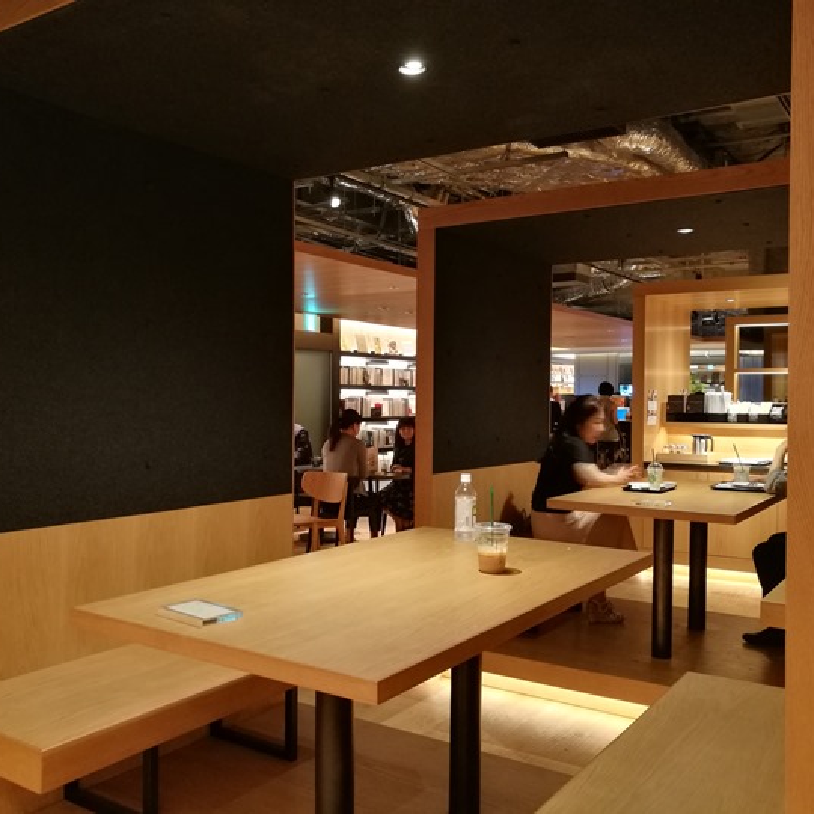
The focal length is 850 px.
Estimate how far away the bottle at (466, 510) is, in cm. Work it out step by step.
Edge pixels: (465, 472), (465, 539)
Real size ~ 21.6 cm
Apparent size = 539 - 472 = 67 px
Distance = focal length * real size / apparent size = 850 * 21.6 / 67 = 274.0 cm
